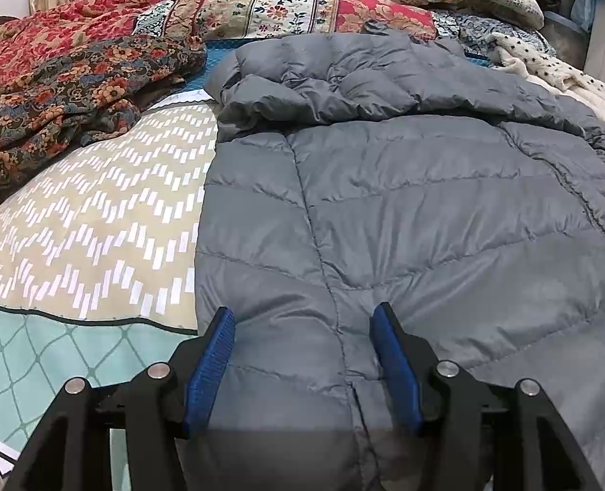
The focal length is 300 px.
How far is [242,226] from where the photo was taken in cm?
14.7

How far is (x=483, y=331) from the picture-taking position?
0.308 ft

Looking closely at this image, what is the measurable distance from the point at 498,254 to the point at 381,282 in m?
0.060

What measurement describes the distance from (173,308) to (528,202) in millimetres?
200

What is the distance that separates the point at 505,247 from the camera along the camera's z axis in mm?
121

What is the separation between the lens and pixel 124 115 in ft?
0.862

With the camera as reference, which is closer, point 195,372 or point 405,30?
point 195,372

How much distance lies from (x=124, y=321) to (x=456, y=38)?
2.634ft

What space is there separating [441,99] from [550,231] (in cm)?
13.8

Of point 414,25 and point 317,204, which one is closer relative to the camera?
point 317,204

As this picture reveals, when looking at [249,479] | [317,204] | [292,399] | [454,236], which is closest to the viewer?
[249,479]

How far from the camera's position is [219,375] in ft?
0.296

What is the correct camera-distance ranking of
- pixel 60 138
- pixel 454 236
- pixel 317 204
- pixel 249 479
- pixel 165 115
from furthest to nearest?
pixel 165 115, pixel 60 138, pixel 317 204, pixel 454 236, pixel 249 479

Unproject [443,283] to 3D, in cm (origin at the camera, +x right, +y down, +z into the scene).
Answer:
(6.0, 1.6, 11.7)

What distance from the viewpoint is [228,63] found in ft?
0.826

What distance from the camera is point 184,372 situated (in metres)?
0.074

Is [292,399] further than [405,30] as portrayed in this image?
No

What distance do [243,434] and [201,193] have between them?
0.146 m

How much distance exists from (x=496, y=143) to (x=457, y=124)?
0.117 feet

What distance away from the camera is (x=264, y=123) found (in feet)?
0.692

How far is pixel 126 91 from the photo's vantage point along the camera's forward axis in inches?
10.37

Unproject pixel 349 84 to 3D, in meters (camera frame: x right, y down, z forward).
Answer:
(0.040, -0.136, 0.224)

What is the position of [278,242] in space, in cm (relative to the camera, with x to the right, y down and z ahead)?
(-1.1, -0.1, 14.0)
